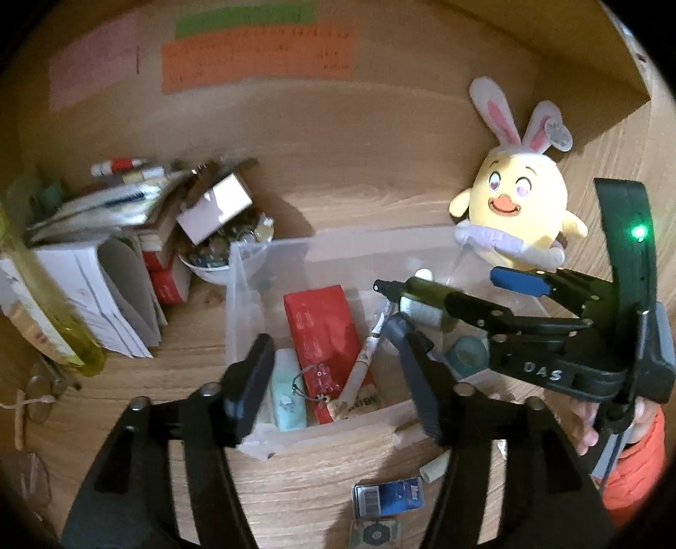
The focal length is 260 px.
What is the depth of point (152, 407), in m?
0.064
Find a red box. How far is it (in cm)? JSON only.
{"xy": [322, 327], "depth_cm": 21.8}
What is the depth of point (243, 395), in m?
0.074
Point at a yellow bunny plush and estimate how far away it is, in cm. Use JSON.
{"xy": [517, 197], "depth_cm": 25.8}
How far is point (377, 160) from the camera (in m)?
0.311
